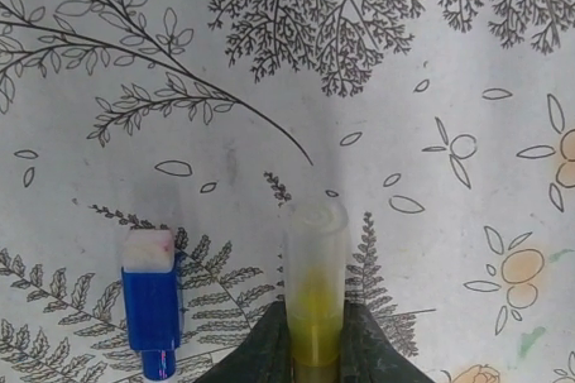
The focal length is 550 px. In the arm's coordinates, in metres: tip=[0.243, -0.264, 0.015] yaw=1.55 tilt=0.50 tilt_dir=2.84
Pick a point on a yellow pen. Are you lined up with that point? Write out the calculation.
Yellow pen: at (315, 238)
Spot straight below the gripper: (323, 315)
Offset right in the picture ≈ -0.002 m
Offset up in the picture ≈ 0.023 m
Picture right, in the arm's axes = (cos(yaw), sin(yaw)) = (cos(1.55), sin(1.55)) = (0.021, 1.000)
Picture up, in the arm's axes = (-sin(yaw), cos(yaw)) = (-1.000, 0.021)
Move = offset right · picture right + offset up · picture up = -0.002 · (0.021, 1.000) + 0.023 · (-1.000, 0.021) = (-0.023, -0.002) m
Goal = tip + move = (0.243, -0.264) + (-0.023, -0.002) = (0.220, -0.266) m
Length of the move = √((-0.023)² + (-0.002)²) = 0.023 m
Lined up (within 0.02 m)? 0.023 ≥ 0.02, so no
